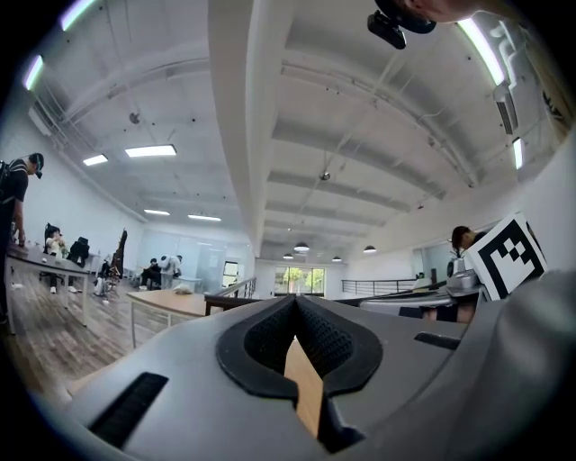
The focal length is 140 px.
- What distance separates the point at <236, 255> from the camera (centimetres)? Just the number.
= 554.2
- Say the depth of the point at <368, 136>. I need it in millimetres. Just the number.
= 2101
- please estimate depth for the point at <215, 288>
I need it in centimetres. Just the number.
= 451.9
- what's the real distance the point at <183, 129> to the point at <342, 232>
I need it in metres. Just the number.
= 6.635
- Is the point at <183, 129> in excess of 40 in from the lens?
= Yes.
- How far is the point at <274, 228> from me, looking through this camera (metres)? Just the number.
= 6.156
